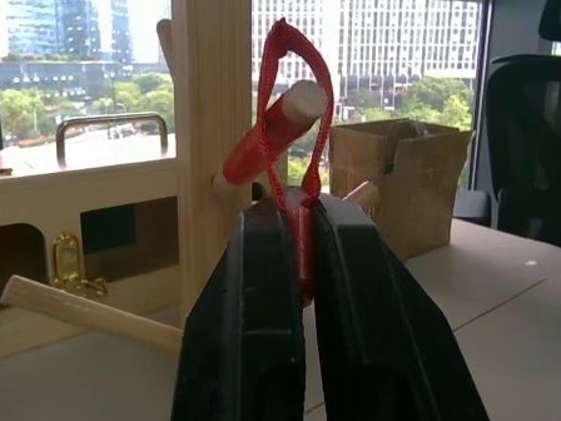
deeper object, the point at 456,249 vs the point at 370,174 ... point at 456,249
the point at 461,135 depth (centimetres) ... 58.8
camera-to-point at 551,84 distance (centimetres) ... 101.5
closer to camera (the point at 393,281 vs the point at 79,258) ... point at 393,281
